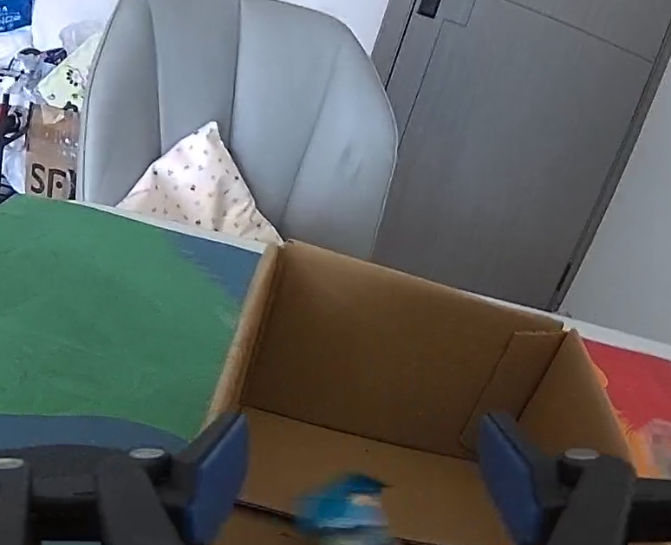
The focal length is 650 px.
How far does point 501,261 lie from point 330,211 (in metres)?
1.252

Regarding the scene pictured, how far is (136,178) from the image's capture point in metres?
0.762

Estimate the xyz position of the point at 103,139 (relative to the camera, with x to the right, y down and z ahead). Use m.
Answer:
(-0.269, -0.154, 0.703)

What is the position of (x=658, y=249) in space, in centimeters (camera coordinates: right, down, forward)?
(87.2, -6.4, 159.5)

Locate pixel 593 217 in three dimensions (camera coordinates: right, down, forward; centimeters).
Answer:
(83.1, -17.7, 196.6)

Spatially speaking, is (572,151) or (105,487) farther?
(572,151)

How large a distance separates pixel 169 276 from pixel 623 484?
1.254 ft

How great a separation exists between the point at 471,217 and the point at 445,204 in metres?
0.095

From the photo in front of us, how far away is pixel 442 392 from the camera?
318mm

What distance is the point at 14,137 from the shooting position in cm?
166.3

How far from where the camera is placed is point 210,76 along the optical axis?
0.834 metres

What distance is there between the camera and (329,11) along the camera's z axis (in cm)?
172.5

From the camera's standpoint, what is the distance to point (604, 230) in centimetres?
192.3

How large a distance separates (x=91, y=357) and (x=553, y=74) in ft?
5.787

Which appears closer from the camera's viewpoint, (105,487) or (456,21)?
(105,487)

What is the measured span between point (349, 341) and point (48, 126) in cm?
151.0

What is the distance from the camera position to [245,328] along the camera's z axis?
0.226 metres

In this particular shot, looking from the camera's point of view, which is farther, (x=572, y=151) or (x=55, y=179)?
(x=572, y=151)

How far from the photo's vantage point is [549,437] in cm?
28.5

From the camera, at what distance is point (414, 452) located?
13.16 inches

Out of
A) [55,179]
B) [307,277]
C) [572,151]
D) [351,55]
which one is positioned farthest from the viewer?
[572,151]

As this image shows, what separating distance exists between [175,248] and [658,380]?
0.416 metres

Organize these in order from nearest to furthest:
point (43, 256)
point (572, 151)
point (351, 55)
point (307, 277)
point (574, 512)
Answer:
point (574, 512)
point (307, 277)
point (43, 256)
point (351, 55)
point (572, 151)
